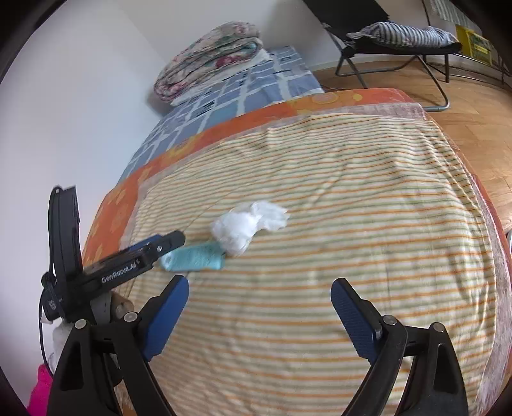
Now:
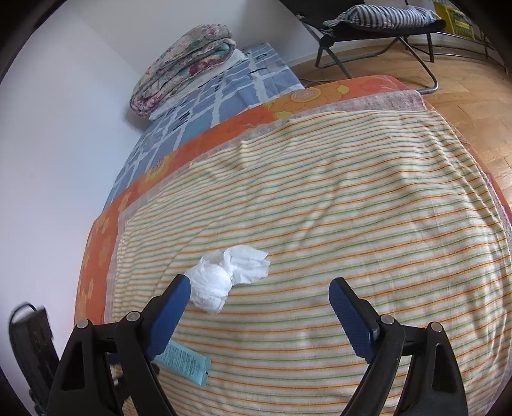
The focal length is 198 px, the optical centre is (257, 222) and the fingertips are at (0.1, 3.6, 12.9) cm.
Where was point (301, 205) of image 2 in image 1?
[316, 178]
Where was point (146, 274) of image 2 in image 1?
[168, 230]
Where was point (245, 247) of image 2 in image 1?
[269, 203]
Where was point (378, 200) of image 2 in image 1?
[375, 179]
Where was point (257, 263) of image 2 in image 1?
[278, 215]
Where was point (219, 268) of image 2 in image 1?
[248, 214]
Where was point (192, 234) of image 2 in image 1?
[219, 196]
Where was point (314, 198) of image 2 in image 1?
[326, 173]
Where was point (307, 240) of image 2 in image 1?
[319, 202]
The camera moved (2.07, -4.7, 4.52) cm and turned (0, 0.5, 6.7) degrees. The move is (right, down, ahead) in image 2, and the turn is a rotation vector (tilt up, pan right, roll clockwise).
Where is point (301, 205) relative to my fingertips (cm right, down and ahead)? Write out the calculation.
In image 1: (316, 178)
Lens distortion: too large to triangulate
Estimated depth ~ 19.2 cm
Right of the camera = (x - centre x) * depth / focal length = (301 - 257) * 19.2 / 198 = 4.3 cm
Down from the camera = (y - centre y) * depth / focal length = (205 - 222) * 19.2 / 198 = -1.6 cm
Offset = (right, down, depth) - fingertips = (4.3, -1.6, 19.2) - (0.1, 3.6, 12.9) = (4.2, -5.2, 6.3) cm
Between the fingers? no
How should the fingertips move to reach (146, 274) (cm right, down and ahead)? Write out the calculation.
In image 1: (168, 230)
Lens distortion: too large to triangulate
Estimated depth ~ 25.6 cm
Right of the camera ~ -16.8 cm
Down from the camera ~ 7.8 cm
Offset = (right, down, depth) - fingertips = (-16.8, 7.8, 25.6) - (0.1, 3.6, 12.9) = (-16.9, 4.2, 12.7) cm
Between the fingers? no
